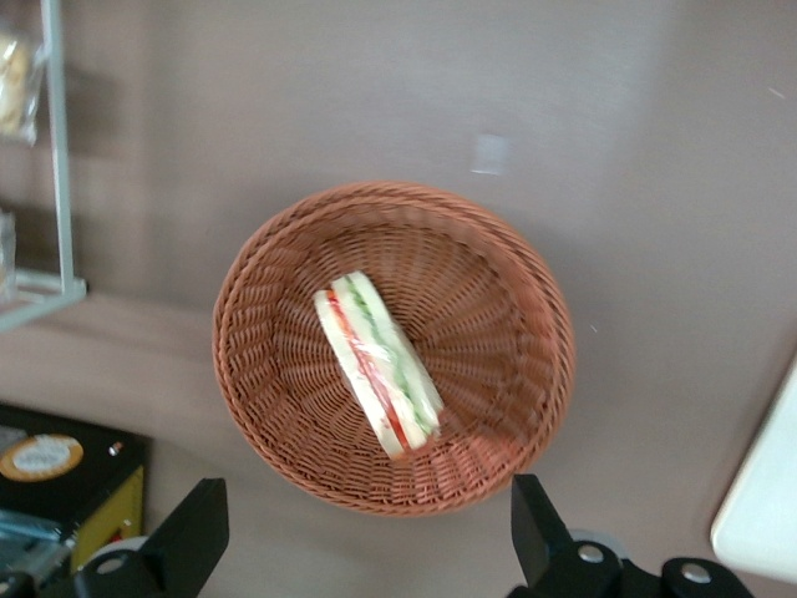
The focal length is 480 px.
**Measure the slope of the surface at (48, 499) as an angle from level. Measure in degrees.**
Approx. 87 degrees.

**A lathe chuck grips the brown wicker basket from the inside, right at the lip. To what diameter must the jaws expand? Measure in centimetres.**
Approx. 27.4 cm.

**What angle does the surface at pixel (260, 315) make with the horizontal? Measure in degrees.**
Approx. 62 degrees.

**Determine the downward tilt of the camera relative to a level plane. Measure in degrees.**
Approx. 73 degrees.

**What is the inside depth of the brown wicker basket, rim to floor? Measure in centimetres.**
Approx. 4.5 cm.

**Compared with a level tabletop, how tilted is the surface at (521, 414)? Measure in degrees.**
Approx. 60 degrees.

